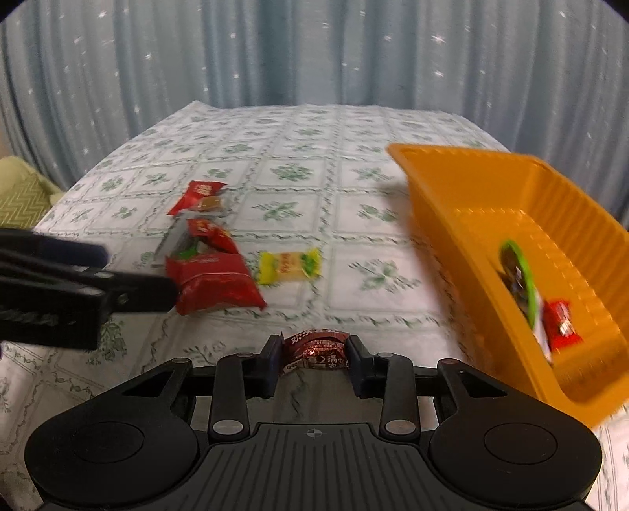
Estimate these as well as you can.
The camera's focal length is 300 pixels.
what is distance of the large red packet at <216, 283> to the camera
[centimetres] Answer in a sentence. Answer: The range from the camera to the large red packet at <216, 283> is 18.0 cm.
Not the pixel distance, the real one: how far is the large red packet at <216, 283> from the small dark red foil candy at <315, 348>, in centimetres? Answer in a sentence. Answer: The distance from the large red packet at <216, 283> to the small dark red foil candy at <315, 348> is 8.4 cm.
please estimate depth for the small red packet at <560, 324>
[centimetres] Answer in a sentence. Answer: Looking through the camera, the small red packet at <560, 324> is about 15.2 cm away.
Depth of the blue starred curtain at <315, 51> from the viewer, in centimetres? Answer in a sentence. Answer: In this image, the depth of the blue starred curtain at <315, 51> is roughly 59.2 cm.
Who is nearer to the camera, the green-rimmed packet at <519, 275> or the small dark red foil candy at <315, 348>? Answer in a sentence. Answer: From the camera's viewpoint, the closer of the green-rimmed packet at <519, 275> and the small dark red foil candy at <315, 348> is the small dark red foil candy.
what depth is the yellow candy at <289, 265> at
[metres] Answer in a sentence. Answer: The yellow candy at <289, 265> has a depth from the camera of 0.220 m.
